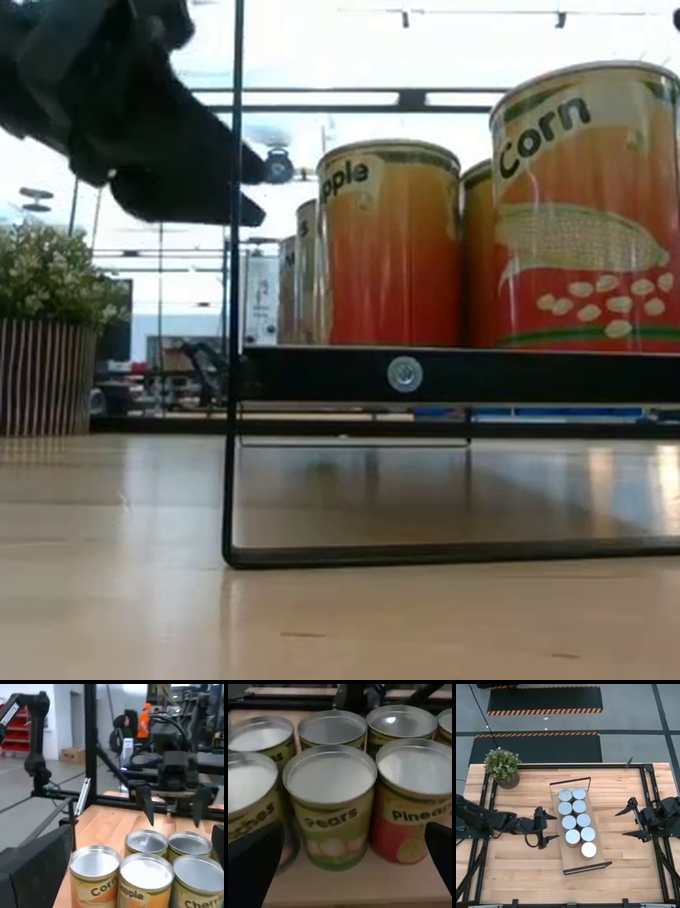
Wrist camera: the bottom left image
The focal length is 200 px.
| sensor-to-cans @ 147,876 distance (cm) | 24 |
| lens-to-point at 9,839 distance (cm) | 212 |
| farther item, the point at 49,730 vs the point at 180,803 | point at 49,730 |
| farther item, the point at 211,876 vs the point at 22,789 | point at 22,789 |
